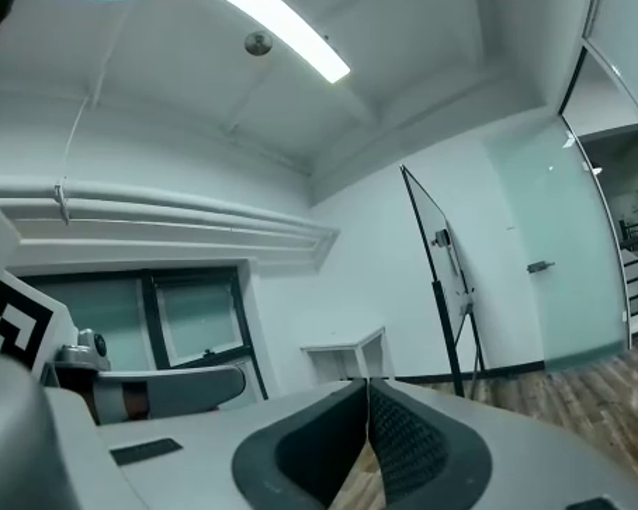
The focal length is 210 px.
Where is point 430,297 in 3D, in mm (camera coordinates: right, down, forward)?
(1139, 430, 1946)

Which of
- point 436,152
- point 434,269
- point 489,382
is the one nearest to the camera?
point 434,269

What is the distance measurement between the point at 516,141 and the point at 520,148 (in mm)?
86

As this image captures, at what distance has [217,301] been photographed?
223.0 centimetres

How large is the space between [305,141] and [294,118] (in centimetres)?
42.7

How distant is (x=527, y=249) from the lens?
51.41 inches

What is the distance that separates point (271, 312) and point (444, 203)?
213.4 centimetres

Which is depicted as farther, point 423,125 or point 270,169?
point 270,169

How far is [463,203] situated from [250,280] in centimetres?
227.7

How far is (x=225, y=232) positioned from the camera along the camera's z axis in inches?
85.54

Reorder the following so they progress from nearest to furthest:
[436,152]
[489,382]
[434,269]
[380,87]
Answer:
[434,269]
[489,382]
[436,152]
[380,87]

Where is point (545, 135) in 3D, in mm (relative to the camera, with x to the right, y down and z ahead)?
(2003, -1208, 1145)

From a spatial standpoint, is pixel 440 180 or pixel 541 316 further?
pixel 440 180

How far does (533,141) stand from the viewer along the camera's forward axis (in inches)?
48.76

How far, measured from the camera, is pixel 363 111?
2.36 m

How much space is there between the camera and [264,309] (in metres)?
2.19

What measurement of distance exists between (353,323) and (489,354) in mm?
1631

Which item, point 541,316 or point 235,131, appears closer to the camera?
point 541,316

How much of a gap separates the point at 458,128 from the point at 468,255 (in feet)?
4.67

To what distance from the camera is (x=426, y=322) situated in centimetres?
196.1

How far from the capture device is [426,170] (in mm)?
2012

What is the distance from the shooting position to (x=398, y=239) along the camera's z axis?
2.22 metres

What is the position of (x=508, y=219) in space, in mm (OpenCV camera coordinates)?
(1673, -363, 1440)
